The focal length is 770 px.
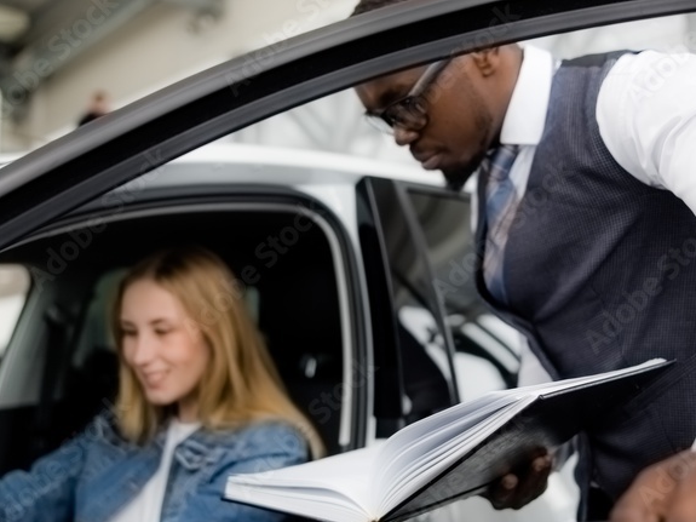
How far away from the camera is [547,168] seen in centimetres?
106

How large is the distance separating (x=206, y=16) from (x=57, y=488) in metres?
5.64

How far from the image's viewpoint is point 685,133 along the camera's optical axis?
0.82 metres

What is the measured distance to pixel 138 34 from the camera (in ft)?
24.3

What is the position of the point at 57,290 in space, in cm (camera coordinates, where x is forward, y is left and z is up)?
(179, 67, -7)

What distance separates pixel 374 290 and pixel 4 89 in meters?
8.99

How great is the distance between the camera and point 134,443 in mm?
1451

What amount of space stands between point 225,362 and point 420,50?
0.89 m

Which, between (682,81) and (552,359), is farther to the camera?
(552,359)

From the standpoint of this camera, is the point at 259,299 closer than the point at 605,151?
No

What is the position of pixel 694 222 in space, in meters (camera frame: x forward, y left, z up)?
(1.01, -0.46, 0.05)

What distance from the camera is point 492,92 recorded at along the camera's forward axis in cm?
111

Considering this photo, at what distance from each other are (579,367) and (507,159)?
0.32 metres

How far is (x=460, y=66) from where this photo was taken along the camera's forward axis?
108 centimetres

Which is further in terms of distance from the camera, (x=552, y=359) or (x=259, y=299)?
(x=259, y=299)

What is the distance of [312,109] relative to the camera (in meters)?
5.68

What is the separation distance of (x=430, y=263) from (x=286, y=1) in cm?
435

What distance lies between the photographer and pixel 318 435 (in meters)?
1.50

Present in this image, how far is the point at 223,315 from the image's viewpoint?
1.47 meters

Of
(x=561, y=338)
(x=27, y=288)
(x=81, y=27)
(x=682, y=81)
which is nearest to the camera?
(x=682, y=81)

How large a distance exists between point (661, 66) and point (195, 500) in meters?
0.89

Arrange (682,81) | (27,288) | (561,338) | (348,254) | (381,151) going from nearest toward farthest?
(682,81) < (561,338) < (348,254) < (27,288) < (381,151)

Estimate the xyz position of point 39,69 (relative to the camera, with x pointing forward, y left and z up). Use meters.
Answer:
(8.62, 3.39, 2.10)
